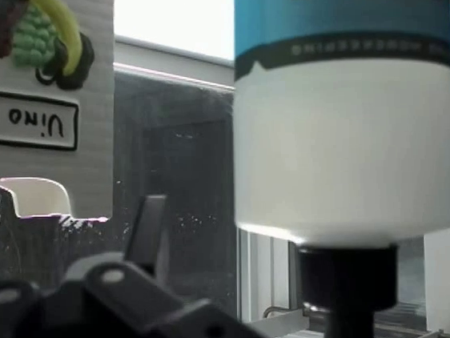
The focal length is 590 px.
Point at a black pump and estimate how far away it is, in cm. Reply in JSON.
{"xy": [347, 276], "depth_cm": 15.5}
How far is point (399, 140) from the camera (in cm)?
14.8
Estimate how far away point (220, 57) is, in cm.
69.1
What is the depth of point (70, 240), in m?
0.65
